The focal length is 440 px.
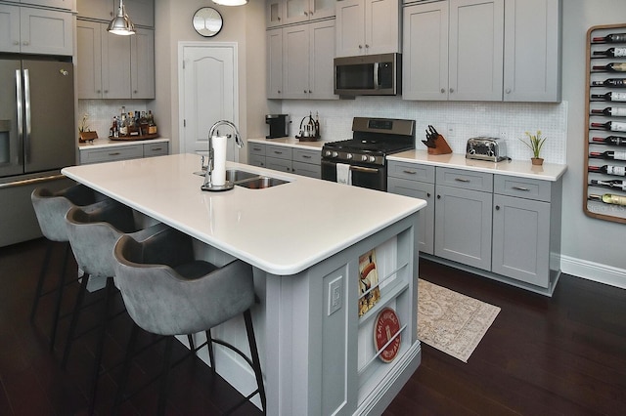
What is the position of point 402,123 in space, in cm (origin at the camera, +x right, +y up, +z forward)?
(91, 86, 448)

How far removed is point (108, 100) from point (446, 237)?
4.32 metres

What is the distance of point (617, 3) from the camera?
3.12 meters

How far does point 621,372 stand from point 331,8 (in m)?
4.18

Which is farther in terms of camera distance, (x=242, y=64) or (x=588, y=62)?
(x=242, y=64)

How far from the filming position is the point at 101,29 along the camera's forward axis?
196 inches

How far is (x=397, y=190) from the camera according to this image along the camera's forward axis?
396 cm

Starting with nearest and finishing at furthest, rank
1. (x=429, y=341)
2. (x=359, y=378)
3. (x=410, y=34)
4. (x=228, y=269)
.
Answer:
(x=228, y=269), (x=359, y=378), (x=429, y=341), (x=410, y=34)

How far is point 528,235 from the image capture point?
10.6ft

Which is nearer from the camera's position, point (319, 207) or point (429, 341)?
point (319, 207)

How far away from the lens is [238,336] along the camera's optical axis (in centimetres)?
218

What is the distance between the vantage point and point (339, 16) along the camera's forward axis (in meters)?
4.54

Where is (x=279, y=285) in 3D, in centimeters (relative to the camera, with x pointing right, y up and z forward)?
(-12, -27, 155)

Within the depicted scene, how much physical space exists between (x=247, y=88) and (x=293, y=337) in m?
4.42

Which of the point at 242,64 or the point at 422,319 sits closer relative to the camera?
the point at 422,319

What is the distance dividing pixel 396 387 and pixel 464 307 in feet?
3.68

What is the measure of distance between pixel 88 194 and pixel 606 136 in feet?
12.5

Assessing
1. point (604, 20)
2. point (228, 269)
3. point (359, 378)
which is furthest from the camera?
point (604, 20)

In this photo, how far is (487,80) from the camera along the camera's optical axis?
11.7 ft

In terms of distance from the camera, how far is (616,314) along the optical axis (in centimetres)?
294

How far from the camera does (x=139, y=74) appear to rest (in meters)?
5.36

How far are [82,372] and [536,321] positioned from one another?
2742 mm

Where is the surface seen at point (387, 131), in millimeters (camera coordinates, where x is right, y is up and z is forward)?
(781, 801, 4586)
